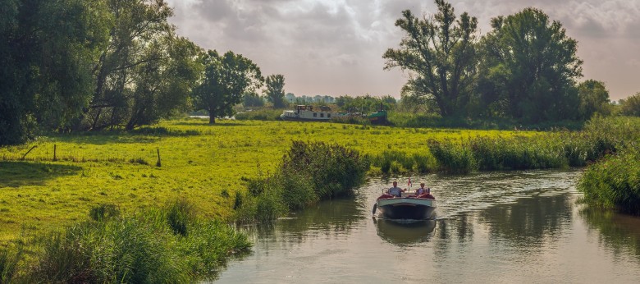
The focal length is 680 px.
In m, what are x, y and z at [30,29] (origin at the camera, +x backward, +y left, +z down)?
(-41.56, 17.78, -6.89)

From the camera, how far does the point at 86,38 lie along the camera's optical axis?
45375mm

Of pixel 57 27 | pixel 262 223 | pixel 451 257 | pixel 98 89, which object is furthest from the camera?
pixel 98 89

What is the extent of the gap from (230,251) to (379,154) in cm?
3379

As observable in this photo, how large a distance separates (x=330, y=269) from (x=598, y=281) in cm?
897

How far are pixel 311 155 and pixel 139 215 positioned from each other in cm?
1820

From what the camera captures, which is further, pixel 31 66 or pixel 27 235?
pixel 31 66

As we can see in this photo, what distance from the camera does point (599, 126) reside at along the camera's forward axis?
2768 inches

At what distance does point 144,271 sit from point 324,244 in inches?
399

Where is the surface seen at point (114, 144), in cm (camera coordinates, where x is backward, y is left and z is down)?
(-6181, 1879, 19)

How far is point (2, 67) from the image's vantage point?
39.5 meters

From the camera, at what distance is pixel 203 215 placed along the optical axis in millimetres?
30453

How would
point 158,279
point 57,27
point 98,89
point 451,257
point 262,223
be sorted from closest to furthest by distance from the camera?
1. point 158,279
2. point 451,257
3. point 262,223
4. point 57,27
5. point 98,89

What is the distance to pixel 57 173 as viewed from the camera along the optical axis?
3762 centimetres

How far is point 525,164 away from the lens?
5838 cm

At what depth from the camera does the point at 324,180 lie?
4100cm

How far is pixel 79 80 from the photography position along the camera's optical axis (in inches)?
1718

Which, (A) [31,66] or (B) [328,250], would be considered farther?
(A) [31,66]

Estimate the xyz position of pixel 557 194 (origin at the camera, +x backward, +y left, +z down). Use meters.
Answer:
(-43.12, -15.15, 3.32)

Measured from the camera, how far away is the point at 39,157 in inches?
1800

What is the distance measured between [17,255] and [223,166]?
28.2m

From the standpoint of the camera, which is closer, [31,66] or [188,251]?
[188,251]

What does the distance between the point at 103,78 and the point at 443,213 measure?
54080mm
